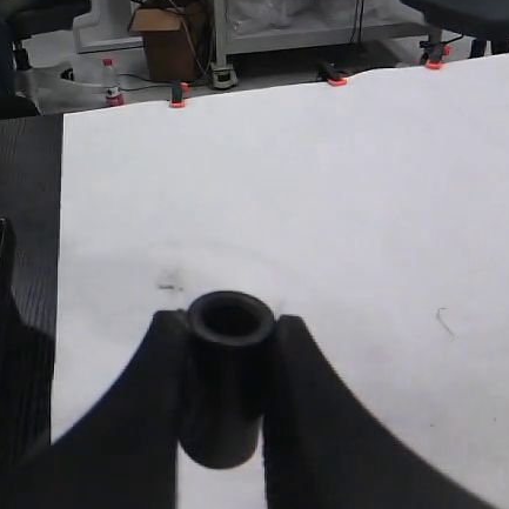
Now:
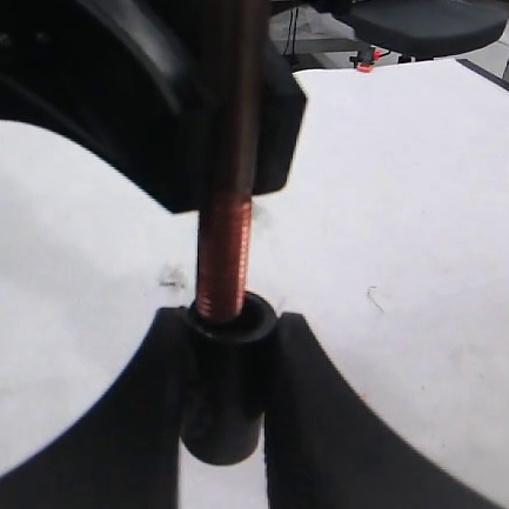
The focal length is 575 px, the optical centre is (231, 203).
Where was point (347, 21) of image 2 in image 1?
[415, 6]
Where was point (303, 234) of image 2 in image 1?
[368, 250]
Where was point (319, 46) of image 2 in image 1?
[387, 32]
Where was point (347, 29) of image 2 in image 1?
[416, 14]
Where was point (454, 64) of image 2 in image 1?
out of view
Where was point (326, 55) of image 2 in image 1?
[395, 41]
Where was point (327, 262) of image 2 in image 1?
[393, 280]
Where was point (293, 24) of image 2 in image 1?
[359, 10]
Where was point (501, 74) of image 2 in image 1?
out of view
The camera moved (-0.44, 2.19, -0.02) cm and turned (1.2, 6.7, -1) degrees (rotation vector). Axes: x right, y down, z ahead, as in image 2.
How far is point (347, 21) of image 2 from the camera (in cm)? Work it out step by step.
Match in image 1: (415, 6)
Lens distortion: small
Corrected for the turn = (415, 6) rotated by (-1.2, -6.7, 1) degrees = (345, 28)
Shift in y = 28 - 21 = 7 px, too small to triangulate
Depth by eye ≈ 205.4 cm
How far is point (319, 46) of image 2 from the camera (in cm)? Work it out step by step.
Match in image 1: (387, 32)
Lens distortion: small
Corrected for the turn = (387, 32) rotated by (-1.2, -6.7, 1) degrees = (319, 51)
Shift in y = 51 - 46 = 5 px, too small to triangulate
Depth by eye ≈ 248.6 cm
